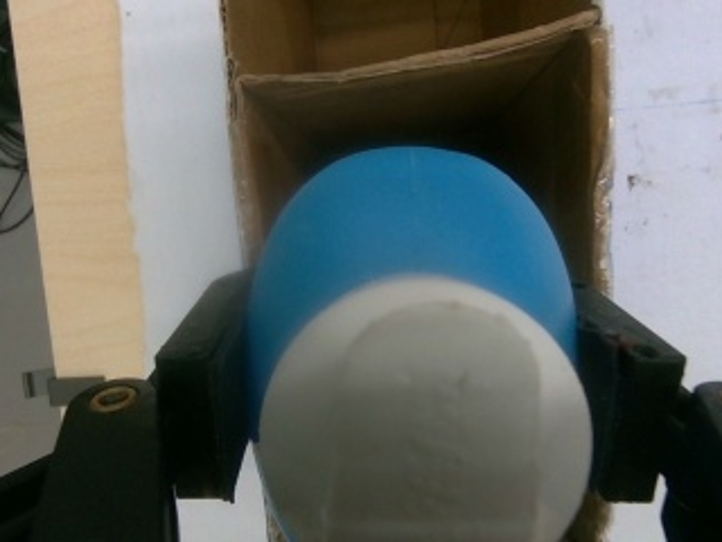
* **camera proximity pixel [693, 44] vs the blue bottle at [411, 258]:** the blue bottle at [411, 258]
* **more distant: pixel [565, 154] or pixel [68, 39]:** pixel [68, 39]
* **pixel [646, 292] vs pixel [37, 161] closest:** pixel [646, 292]
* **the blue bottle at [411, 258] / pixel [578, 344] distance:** 0.035 meters
